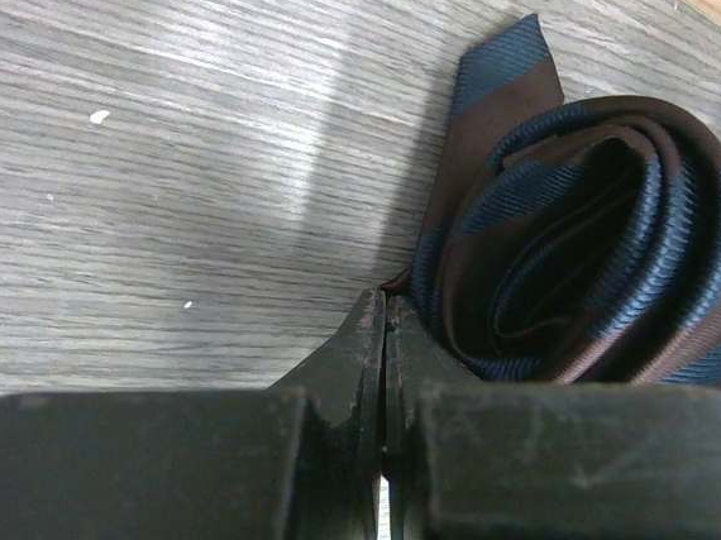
Query: From the wrist camera view, how far is the striped fabric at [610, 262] from the fingertips? Give it in m.
Result: about 0.07 m
